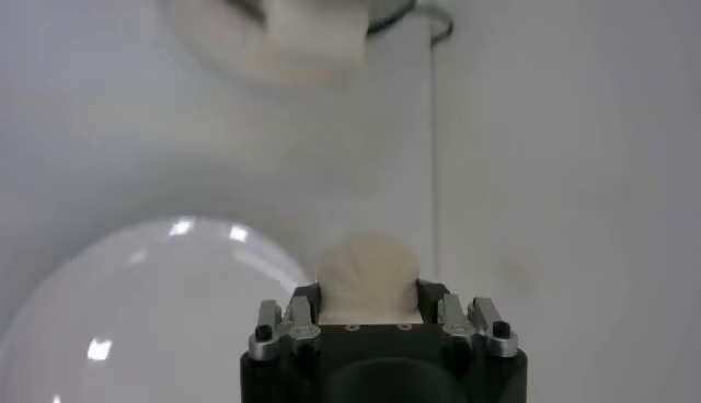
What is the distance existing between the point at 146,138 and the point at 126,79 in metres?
0.066

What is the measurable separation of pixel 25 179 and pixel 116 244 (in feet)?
0.344

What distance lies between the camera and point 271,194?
449 mm

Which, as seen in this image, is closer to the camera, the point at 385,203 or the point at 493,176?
the point at 493,176

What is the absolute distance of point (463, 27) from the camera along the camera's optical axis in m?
0.531

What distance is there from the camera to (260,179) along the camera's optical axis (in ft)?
1.456

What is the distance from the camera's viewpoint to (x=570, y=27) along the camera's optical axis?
373 mm

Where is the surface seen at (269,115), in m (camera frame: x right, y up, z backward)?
(-0.105, 0.117, -0.454)

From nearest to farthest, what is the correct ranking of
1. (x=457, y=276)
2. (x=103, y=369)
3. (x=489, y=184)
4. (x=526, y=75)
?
(x=103, y=369)
(x=526, y=75)
(x=489, y=184)
(x=457, y=276)

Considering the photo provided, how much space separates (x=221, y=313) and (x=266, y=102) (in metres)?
0.260

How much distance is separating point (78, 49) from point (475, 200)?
19.32 inches

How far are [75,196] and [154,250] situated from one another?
94 mm

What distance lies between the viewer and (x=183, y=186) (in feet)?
1.333

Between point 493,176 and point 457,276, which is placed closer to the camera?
point 493,176

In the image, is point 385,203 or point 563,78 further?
point 385,203

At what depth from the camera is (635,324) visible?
300 millimetres

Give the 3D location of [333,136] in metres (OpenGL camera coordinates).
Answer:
(-0.027, 0.097, -0.490)

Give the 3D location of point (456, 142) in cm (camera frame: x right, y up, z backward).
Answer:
(15.1, 9.6, -52.8)

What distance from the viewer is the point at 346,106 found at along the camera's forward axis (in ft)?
1.642

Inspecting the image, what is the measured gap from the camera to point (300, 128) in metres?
0.470

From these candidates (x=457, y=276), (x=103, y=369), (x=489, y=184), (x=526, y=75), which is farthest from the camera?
(x=457, y=276)

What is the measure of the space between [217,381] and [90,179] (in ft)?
0.846

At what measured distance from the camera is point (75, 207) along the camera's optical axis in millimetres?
362
